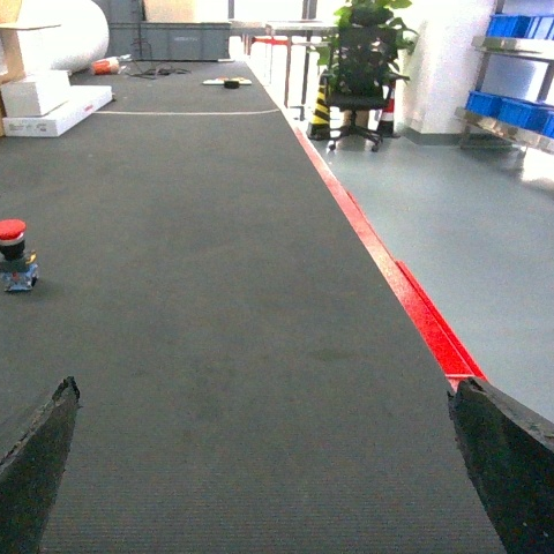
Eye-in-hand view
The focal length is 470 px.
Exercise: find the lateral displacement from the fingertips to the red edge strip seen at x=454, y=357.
Probably 0.218 meters right.
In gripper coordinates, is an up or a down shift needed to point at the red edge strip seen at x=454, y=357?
It's down in the gripper's frame.
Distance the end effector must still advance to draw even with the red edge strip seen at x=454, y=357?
Close to 0.284 meters.
